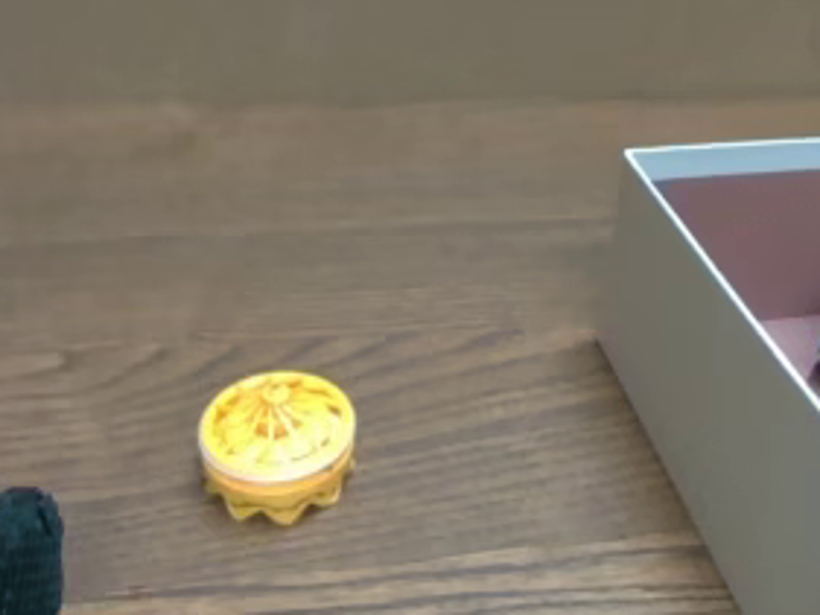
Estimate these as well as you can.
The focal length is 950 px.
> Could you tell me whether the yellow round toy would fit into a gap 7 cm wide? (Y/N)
Y
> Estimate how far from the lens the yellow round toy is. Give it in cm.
31.8 cm
